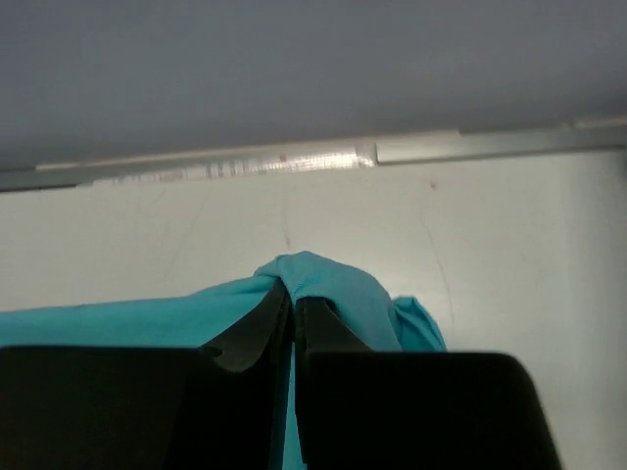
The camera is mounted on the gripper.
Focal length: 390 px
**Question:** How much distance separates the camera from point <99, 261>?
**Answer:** Around 37.0 cm

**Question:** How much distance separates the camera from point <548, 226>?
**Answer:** Around 29.8 cm

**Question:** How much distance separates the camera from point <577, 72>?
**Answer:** Around 28.0 cm

